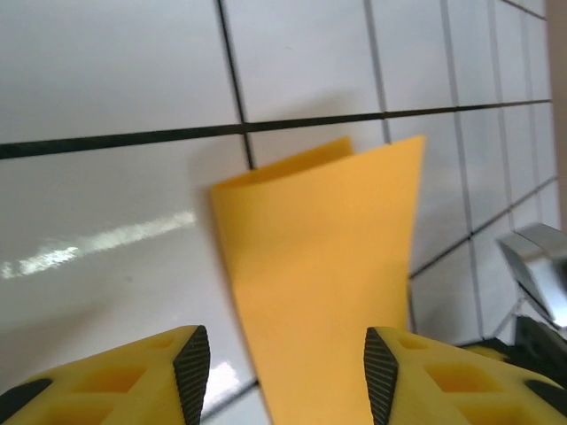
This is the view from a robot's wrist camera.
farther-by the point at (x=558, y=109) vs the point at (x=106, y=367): 40.6 cm
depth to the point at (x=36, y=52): 9.4 cm
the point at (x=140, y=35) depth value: 11.2 cm
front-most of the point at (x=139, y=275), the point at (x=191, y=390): the point at (x=191, y=390)
